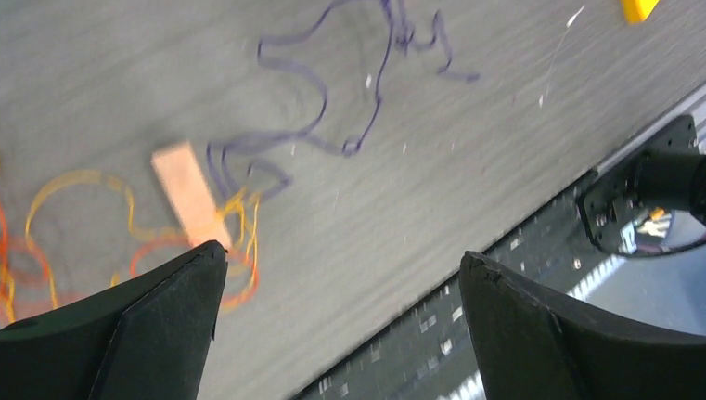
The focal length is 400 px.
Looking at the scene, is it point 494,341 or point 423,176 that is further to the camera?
point 423,176

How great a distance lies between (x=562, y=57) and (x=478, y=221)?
0.183m

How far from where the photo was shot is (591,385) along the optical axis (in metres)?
0.068

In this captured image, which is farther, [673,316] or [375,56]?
[673,316]

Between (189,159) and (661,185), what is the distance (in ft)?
1.524

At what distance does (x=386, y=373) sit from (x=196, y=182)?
23.6 centimetres

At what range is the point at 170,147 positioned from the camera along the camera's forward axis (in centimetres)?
26.3

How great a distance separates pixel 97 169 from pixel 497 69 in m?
0.328

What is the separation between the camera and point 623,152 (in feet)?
1.481

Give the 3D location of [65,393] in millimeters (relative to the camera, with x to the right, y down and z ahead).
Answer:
(-47, 32, 64)

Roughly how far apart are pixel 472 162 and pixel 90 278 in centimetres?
31.3

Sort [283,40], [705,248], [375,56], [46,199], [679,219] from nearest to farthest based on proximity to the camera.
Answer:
[46,199] → [283,40] → [375,56] → [679,219] → [705,248]

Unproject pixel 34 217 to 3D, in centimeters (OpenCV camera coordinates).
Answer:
(-19.3, 1.1, 23.8)

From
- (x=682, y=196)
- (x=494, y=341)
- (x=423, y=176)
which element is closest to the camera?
(x=494, y=341)

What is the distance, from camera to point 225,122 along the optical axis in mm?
276

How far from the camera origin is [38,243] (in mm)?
241

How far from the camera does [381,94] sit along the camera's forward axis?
32.1 centimetres

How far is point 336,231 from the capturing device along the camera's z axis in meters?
0.322

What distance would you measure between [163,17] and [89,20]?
41 mm

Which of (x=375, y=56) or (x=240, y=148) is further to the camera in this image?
(x=375, y=56)

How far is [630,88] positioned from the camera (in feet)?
1.451

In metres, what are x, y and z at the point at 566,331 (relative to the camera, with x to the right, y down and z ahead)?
(0.041, 0.026, 0.077)

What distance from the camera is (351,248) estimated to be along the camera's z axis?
32.9 cm
